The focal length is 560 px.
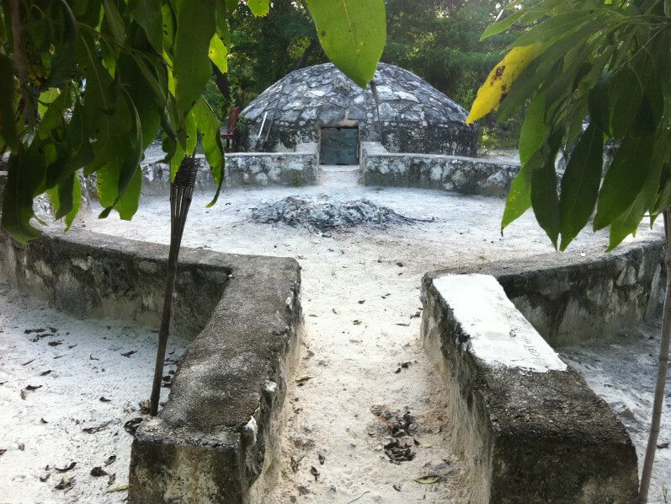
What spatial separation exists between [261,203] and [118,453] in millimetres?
5205

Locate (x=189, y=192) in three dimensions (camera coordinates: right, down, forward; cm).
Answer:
(-65, -26, 247)

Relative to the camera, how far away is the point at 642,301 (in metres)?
3.73

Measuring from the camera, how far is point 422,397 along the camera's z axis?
106 inches

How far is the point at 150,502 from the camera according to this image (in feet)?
5.36

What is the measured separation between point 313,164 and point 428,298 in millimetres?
5963

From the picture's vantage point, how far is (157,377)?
8.26 ft

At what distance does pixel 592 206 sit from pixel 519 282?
2277 mm

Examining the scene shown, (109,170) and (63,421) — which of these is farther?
(63,421)

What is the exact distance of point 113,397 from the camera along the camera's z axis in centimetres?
278

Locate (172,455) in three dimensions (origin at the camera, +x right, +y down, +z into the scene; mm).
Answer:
(-465, 579, 1585)

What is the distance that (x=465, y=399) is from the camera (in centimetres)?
215

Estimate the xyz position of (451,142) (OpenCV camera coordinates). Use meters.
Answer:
(2.54, -2.40, 12.15)

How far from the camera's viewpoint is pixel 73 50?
0.75 m

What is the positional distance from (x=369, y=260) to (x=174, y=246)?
284 centimetres

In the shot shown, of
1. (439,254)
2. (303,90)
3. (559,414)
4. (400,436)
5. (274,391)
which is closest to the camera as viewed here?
(559,414)

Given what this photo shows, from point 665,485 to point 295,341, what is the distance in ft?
5.66

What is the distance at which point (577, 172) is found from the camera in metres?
0.97

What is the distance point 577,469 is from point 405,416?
41.3 inches

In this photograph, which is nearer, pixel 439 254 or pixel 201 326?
pixel 201 326

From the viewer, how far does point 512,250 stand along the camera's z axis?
17.8 ft

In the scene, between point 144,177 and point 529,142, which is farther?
point 144,177

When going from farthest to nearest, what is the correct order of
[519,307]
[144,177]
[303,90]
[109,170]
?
[303,90], [144,177], [519,307], [109,170]
